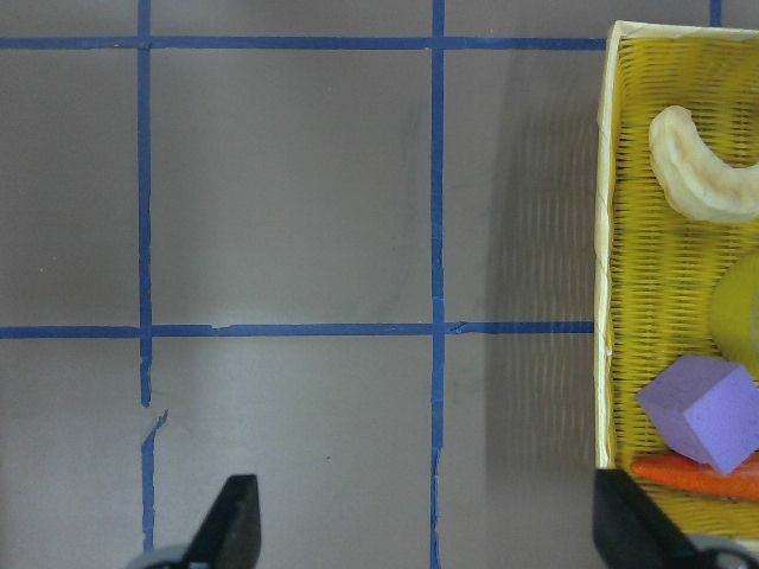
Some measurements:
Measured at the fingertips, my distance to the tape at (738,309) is 38 cm.
